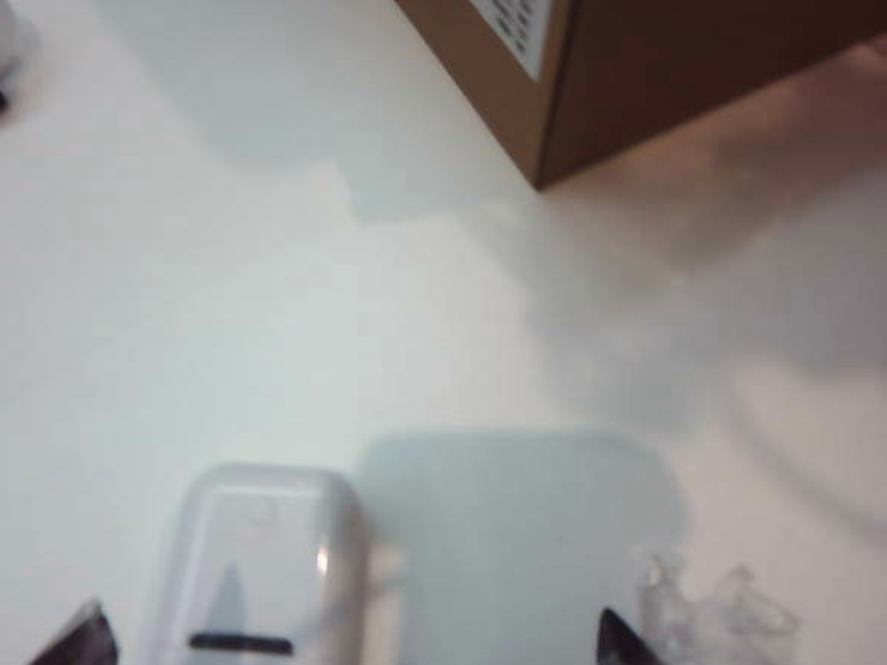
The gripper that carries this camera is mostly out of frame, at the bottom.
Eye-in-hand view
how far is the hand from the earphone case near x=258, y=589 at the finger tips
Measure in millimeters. I estimate 64 millimetres.
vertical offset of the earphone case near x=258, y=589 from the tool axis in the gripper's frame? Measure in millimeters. Move the gripper 39 millimetres down.
